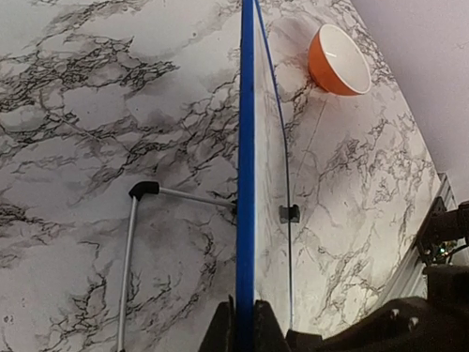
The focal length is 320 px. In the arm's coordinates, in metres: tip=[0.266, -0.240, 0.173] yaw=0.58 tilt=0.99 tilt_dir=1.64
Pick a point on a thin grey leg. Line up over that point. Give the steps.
Thin grey leg: at (128, 275)
Spot straight below the gripper: (117, 286)
Error right in the image ≈ 0.008 m
Error up in the image ≈ 0.009 m
Image right, in the arm's axes = (cos(yaw), sin(yaw)) = (cos(0.58), sin(0.58)) = (0.836, 0.548)
Image up, in the arm's axes = (-sin(yaw), cos(yaw)) = (-0.548, 0.836)
Move = error right × image right + error up × image up = 0.008 × (0.836, 0.548) + 0.009 × (-0.548, 0.836) = (0.002, 0.012) m
Goal = tip + move = (0.266, -0.240) + (0.002, 0.012) = (0.268, -0.228) m
Length of the move = √(0.002² + 0.012²) = 0.012 m
Already lined up (within 0.02 m)? 0.012 < 0.02, so yes
